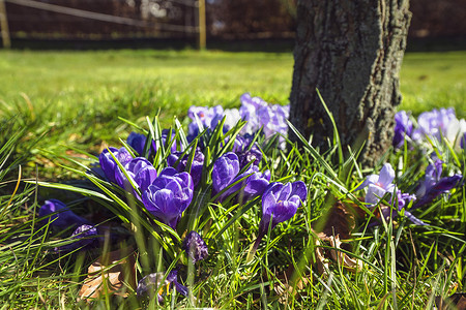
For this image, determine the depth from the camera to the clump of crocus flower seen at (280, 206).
60.0 centimetres, roughly.
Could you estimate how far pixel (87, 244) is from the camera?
65.1 centimetres or so.
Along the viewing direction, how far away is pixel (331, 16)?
Somewhere near 80.2 centimetres.
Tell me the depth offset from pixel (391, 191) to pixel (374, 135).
That's about 15.5 centimetres.
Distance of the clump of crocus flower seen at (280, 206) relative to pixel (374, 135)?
Roughly 29.8 centimetres.
